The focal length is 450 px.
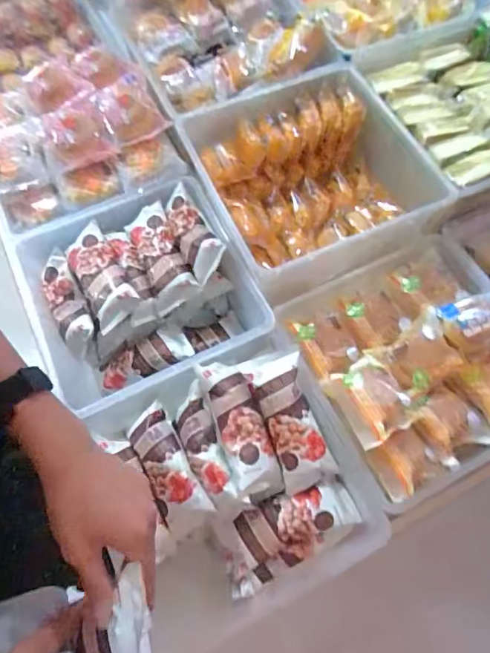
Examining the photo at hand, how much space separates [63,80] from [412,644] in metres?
1.447

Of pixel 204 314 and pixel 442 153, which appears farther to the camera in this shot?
pixel 204 314

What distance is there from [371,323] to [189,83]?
470 mm

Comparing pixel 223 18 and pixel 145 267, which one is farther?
pixel 223 18

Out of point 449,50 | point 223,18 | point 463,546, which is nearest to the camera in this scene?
point 449,50

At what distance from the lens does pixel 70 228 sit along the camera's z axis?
0.682 meters

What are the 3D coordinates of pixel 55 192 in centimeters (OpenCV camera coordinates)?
(-29.5, -20.8, 70.3)

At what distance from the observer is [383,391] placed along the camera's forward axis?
0.560 meters

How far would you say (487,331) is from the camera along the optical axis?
54.3cm

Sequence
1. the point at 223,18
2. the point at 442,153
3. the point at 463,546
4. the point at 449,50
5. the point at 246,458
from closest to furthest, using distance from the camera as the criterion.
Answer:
1. the point at 246,458
2. the point at 442,153
3. the point at 449,50
4. the point at 223,18
5. the point at 463,546

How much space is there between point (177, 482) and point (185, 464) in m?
0.023

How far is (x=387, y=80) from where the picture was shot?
66.7cm

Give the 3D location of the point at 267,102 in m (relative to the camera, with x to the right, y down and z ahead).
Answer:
(0.034, -0.336, 0.679)

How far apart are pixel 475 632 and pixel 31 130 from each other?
1423 millimetres

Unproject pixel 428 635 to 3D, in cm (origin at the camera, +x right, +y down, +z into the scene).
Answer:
(45.7, 77.2, 113.1)

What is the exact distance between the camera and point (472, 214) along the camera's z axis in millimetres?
649

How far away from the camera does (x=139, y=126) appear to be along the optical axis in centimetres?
69.9

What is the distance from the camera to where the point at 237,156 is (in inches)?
26.96

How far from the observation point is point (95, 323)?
64.7 cm

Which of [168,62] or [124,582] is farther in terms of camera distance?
[168,62]

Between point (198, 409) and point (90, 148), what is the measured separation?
0.422 m

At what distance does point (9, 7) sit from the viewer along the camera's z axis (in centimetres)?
84.9

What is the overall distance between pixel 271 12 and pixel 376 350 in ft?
1.918
